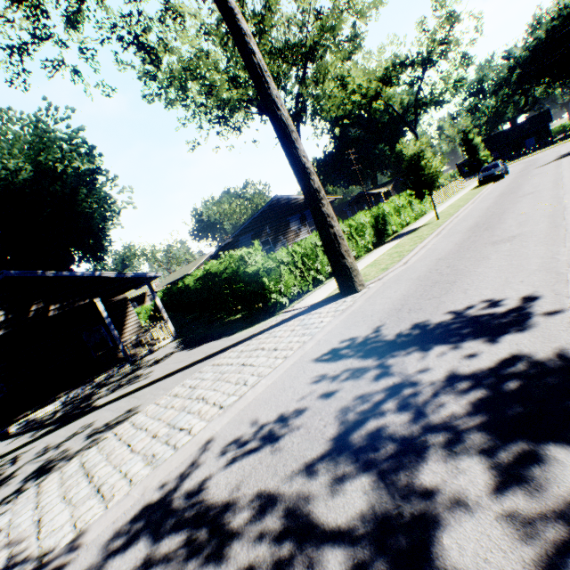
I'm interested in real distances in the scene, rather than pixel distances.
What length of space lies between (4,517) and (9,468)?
3.24m

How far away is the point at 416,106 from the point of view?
3197cm

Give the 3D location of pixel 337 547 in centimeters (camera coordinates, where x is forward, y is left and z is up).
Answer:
(234, -43, -215)

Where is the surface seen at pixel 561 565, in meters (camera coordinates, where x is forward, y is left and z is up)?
(1.73, -1.68, -1.71)

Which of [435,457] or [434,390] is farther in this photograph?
[434,390]

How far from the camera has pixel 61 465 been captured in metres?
6.11

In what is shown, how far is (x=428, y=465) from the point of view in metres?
2.69

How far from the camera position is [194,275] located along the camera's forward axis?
636 inches

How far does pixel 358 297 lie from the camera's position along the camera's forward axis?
8.80m

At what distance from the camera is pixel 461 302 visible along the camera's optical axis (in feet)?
18.4

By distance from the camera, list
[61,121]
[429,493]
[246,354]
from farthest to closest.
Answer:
[61,121], [246,354], [429,493]

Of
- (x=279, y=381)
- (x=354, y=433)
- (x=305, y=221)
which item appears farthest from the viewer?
(x=305, y=221)

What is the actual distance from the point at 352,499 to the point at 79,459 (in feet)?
20.4

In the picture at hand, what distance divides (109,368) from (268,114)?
568 inches

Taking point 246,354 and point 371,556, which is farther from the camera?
point 246,354

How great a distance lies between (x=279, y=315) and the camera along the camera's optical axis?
1102cm

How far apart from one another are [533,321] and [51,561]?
708 cm

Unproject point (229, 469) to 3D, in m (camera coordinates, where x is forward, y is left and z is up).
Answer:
(3.77, 0.74, -2.44)

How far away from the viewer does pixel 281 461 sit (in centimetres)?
352

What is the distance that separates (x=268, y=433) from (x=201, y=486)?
1061 mm

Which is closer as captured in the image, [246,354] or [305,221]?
[246,354]

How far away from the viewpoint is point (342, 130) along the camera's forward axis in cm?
6562

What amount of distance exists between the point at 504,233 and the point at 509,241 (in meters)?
1.20
